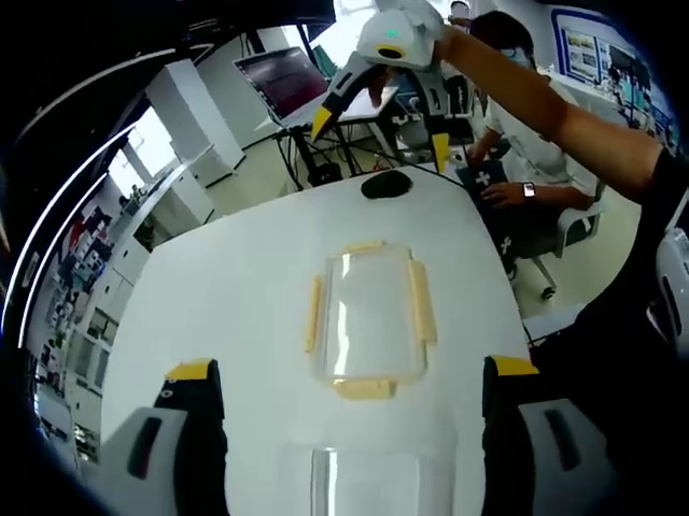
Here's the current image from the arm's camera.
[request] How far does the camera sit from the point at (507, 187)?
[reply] It's 52.3 centimeters away.
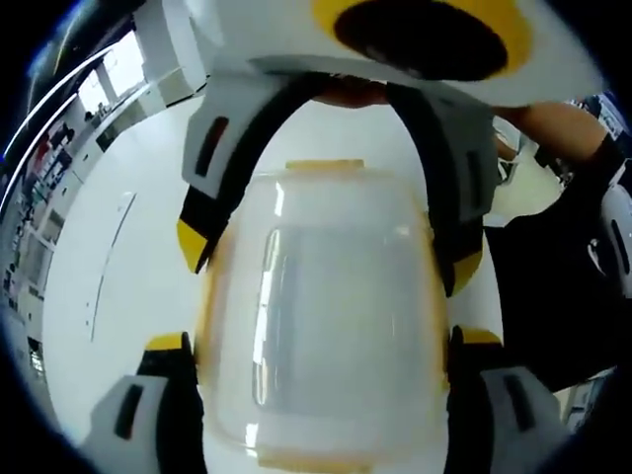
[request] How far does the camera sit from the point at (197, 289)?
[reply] It's 18.6 centimeters away.
